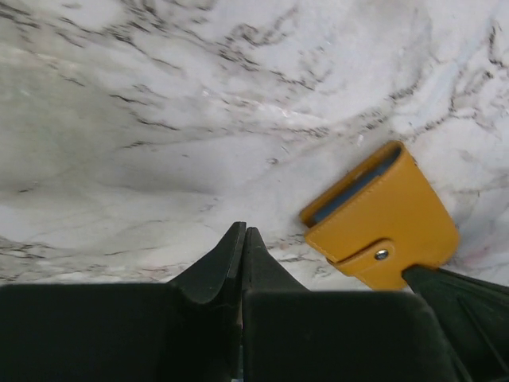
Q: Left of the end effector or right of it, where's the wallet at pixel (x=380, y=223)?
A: right
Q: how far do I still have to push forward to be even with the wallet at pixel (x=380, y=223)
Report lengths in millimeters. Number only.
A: 27
